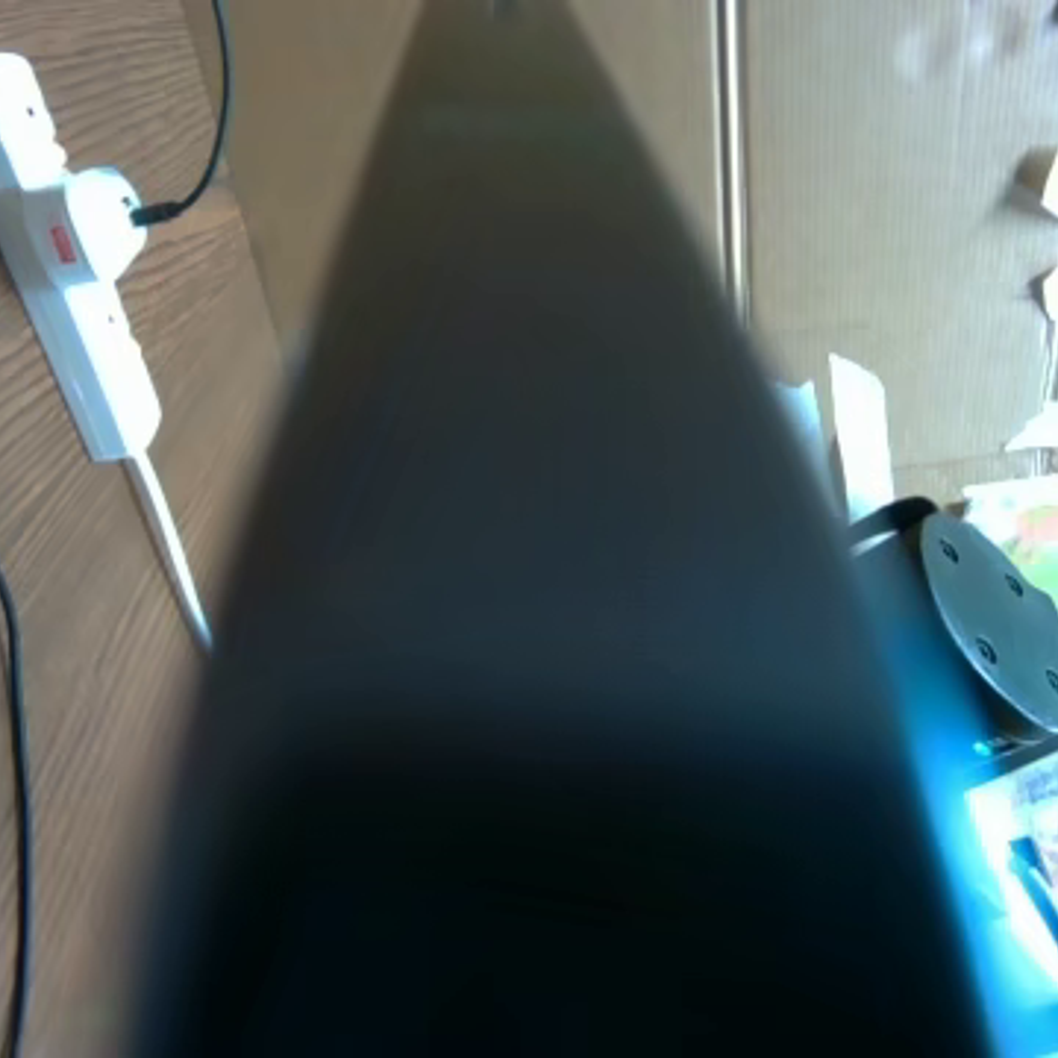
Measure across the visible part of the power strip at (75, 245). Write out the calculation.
Actual size ≈ 6.4 cm
Edge pixels: (12, 273), (131, 221)
Size in the image = sqrt((131 - 12)^2 + (273 - 221)^2) = 130 px
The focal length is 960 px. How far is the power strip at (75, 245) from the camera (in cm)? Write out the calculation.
Depth = focal length * actual size / size in the image = 960 * 6.4 / 130 = 47.3 cm
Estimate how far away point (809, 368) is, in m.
0.954
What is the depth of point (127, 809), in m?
0.522
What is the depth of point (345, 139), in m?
0.843
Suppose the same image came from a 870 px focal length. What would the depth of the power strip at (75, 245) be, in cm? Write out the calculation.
Depth = focal length * actual size / size in the image = 870 * 6.4 / 130 = 42.8 cm
